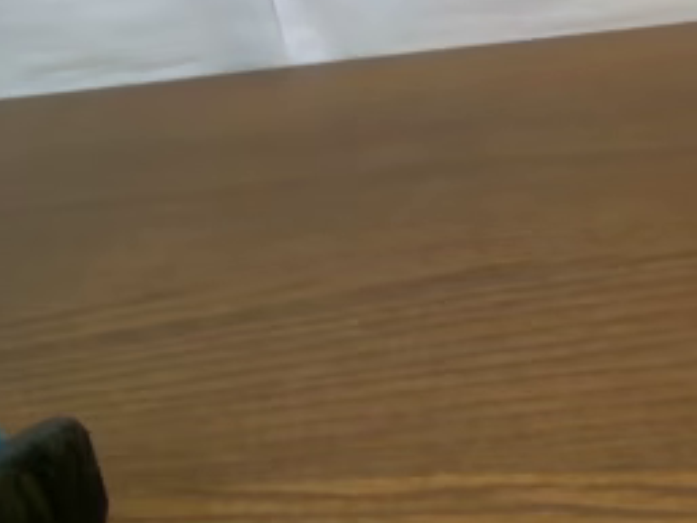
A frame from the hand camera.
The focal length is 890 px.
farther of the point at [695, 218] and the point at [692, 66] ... The point at [692, 66]
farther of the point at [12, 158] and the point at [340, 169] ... The point at [12, 158]
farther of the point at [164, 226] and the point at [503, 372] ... The point at [164, 226]
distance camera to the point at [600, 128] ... 0.496 m
